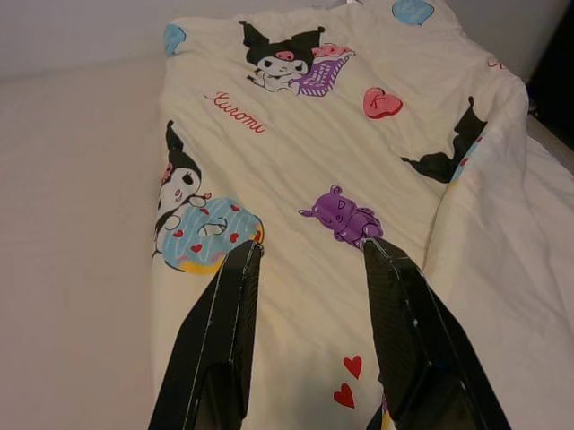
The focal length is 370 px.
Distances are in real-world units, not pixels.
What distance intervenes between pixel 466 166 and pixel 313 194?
21.0cm

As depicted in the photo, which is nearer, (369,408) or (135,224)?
(369,408)

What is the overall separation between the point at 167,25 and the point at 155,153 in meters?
0.375

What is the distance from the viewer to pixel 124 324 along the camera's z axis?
445 millimetres

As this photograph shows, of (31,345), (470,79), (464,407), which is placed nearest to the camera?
(464,407)

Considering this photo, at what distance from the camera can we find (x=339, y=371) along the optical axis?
394 mm

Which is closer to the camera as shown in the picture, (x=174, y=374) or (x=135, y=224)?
(x=174, y=374)

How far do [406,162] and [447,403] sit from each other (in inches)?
21.48

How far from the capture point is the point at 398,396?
3.10 inches

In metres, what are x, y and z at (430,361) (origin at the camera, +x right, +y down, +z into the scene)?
(0.025, 0.026, 0.067)

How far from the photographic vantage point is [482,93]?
624 mm

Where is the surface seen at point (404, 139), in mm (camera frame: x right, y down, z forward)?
(187, -127, 612)

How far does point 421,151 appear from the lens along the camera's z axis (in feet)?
1.940

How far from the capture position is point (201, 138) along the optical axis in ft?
1.982

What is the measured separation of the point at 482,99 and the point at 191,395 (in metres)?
0.681

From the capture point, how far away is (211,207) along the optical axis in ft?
1.693

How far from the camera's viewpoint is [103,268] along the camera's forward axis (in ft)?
1.628

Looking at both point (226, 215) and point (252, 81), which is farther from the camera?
point (252, 81)

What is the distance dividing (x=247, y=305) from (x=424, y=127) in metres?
0.614

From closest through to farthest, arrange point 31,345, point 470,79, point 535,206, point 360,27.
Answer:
point 31,345 → point 535,206 → point 470,79 → point 360,27

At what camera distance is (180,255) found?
1.520 ft

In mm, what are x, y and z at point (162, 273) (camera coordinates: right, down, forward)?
(-156, 71, 449)

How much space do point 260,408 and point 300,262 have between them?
176 millimetres
